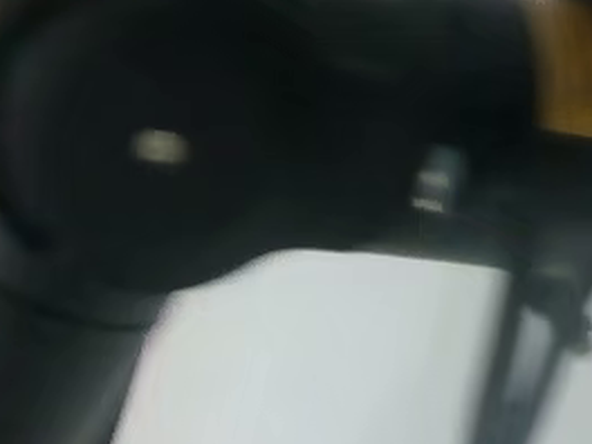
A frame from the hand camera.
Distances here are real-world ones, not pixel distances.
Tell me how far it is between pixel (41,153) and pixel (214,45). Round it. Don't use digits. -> Four centimetres
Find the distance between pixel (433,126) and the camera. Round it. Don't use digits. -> Twenty-eight centimetres
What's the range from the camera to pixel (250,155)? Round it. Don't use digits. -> Twenty-seven centimetres
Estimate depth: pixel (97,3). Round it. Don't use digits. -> Twenty-five centimetres
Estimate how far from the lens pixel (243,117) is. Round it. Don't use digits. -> Twenty-six centimetres
